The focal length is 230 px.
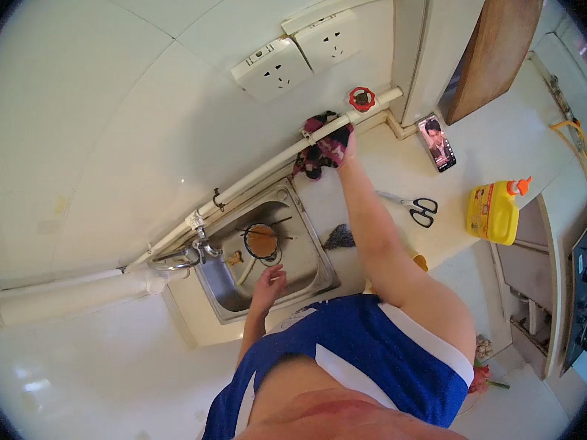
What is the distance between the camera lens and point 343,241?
64.8 centimetres

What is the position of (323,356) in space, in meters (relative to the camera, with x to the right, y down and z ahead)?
(0.033, 0.149, 0.212)

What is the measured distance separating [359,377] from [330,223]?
1.760 feet

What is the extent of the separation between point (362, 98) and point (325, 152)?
159 mm

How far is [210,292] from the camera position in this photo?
2.816ft

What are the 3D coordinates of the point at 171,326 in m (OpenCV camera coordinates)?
(-0.568, 0.501, 0.849)

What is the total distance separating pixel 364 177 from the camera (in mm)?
468

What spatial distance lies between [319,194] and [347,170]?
8.01 inches

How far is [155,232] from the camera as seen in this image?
0.687 metres

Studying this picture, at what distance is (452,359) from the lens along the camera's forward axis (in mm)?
141

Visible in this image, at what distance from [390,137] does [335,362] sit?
0.613 metres

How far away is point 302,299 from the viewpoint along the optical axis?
69.6cm

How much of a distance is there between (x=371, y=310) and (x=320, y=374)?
0.120m

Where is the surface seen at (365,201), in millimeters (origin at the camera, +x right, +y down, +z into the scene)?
(151, -39, 451)

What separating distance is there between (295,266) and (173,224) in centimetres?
49.2

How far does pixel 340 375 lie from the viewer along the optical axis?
0.179m

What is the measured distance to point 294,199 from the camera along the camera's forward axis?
2.324ft

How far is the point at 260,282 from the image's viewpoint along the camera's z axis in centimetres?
54.7
